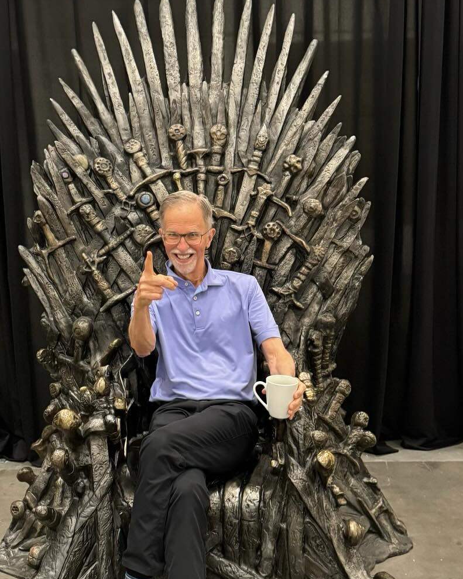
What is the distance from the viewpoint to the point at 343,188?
287 centimetres

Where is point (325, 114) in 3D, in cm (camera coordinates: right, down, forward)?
(36, -67, 295)

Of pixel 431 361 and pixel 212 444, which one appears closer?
pixel 212 444

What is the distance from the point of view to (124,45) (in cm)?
301

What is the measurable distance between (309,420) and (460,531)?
3.61ft

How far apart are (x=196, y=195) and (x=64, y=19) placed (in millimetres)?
1727

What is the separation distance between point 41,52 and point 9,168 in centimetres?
56

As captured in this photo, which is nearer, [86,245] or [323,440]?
[323,440]

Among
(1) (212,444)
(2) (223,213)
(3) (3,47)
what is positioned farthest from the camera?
(3) (3,47)

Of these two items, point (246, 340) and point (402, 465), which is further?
point (402, 465)

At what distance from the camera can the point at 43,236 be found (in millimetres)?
2767

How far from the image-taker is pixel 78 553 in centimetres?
216

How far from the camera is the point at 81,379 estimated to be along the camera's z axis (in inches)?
102

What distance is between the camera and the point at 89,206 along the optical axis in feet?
9.08

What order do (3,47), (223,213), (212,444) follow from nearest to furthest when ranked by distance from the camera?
(212,444), (223,213), (3,47)

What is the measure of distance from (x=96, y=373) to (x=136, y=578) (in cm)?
71

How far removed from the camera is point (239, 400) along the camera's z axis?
7.66 feet

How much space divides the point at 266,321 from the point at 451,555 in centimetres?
123

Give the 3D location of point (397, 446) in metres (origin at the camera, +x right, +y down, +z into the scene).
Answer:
(0.84, 0.80, 3.91)

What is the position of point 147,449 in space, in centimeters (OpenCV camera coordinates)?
(-23, 45, 212)

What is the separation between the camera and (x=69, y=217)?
109 inches

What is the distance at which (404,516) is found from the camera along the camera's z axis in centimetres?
320

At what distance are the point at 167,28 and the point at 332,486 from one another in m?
1.85
